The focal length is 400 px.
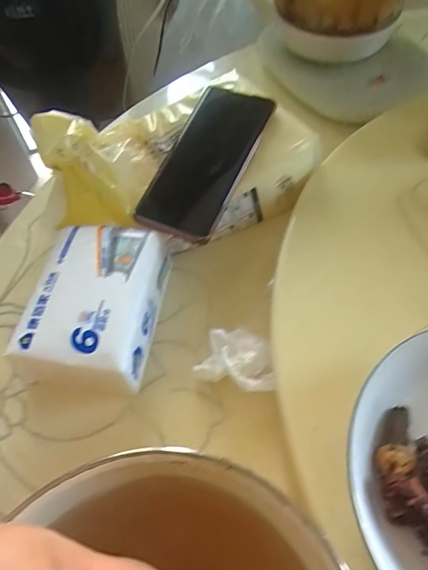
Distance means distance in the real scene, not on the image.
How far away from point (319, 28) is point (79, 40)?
430 mm

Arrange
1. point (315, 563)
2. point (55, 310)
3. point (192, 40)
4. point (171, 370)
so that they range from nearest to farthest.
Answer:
point (315, 563) → point (55, 310) → point (171, 370) → point (192, 40)

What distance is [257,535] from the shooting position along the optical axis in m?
0.244

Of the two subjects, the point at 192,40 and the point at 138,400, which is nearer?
the point at 138,400

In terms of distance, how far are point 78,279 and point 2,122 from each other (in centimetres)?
93.3

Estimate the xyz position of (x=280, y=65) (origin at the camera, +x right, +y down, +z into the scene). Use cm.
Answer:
(8.8, -28.9, 52.2)

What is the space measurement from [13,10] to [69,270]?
448 mm

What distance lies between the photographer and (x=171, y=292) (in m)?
0.371

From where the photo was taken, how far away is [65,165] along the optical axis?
34.4 cm

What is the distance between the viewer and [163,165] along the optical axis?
14.46 inches

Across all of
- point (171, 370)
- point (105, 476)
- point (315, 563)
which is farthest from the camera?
point (171, 370)

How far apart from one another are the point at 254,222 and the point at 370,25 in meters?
0.290

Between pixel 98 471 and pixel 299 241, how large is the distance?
23.7 cm

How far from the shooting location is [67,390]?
31.8cm

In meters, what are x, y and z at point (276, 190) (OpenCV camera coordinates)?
(0.060, -0.091, 0.384)

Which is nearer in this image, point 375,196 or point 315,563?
point 315,563

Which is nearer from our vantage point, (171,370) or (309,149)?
(171,370)

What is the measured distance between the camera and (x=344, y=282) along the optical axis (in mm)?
327

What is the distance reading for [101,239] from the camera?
336 mm

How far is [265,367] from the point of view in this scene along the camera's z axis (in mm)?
320

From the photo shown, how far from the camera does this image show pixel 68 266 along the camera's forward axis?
12.65 inches

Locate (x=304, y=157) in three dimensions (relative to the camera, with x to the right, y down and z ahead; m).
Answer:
(0.086, -0.120, 0.376)

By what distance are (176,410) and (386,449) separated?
0.154 meters
